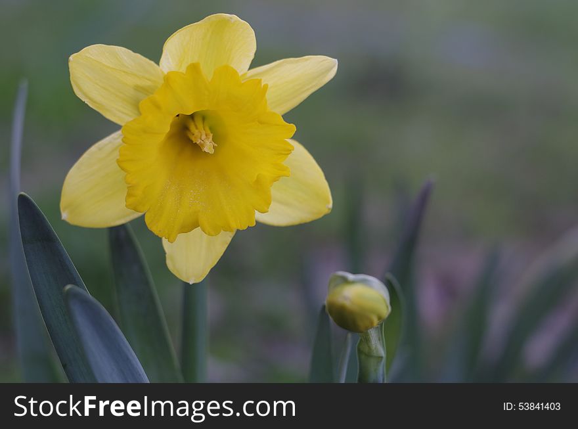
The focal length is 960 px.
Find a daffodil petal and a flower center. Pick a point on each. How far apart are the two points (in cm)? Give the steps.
Daffodil petal: at (211, 45), depth ~ 27.7 cm
Flower center: at (196, 157), depth ~ 30.5 cm
Offset in the image plane ~ 3.1 cm
Depth offset = 30.5 - 27.7 = 2.8 cm
Straight-line distance = sqrt(offset in the image plane**2 + depth offset**2) = sqrt(3.1**2 + 2.8**2) = 4.2 cm
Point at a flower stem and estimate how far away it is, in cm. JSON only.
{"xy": [194, 333], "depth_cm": 30.8}
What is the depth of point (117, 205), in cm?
27.9
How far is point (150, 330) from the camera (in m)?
0.311
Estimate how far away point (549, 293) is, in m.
0.414
